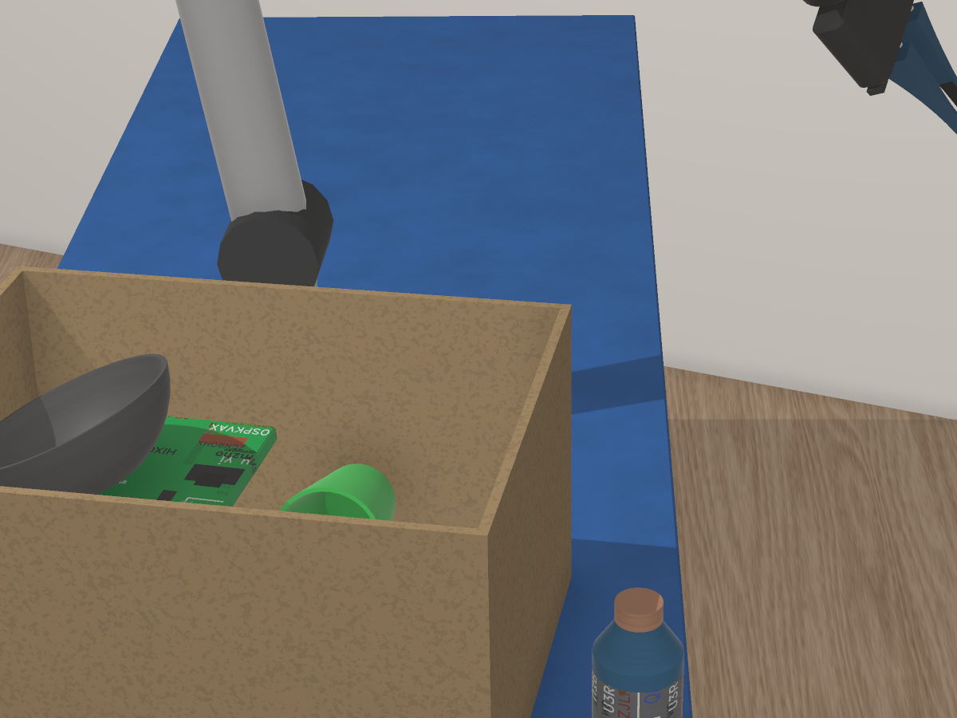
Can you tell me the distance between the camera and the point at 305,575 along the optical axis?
127.1 cm

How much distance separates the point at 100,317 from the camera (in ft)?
5.136

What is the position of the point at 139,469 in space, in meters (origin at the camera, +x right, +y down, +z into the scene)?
(-0.230, 0.075, 1.492)

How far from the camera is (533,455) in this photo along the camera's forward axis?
1380mm

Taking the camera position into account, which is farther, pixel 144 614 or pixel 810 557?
pixel 810 557

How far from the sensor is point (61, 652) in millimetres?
1333

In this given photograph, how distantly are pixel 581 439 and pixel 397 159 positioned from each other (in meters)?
0.626

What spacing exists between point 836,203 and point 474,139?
1.415 m

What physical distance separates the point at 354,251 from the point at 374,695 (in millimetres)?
864

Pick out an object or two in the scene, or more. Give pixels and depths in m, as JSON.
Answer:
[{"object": "bowl", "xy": [76, 413], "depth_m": 1.515}]

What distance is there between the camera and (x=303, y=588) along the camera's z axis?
127.5 cm

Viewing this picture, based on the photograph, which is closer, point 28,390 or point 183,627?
point 183,627

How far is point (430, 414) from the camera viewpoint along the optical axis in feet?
5.080

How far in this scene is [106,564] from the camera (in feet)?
4.250

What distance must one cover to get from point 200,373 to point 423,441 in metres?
0.167

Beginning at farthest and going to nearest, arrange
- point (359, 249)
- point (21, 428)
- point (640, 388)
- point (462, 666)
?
point (359, 249), point (640, 388), point (21, 428), point (462, 666)

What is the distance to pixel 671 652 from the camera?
135.5 centimetres

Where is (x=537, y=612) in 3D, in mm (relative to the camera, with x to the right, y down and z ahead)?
(39, 167, 1446)
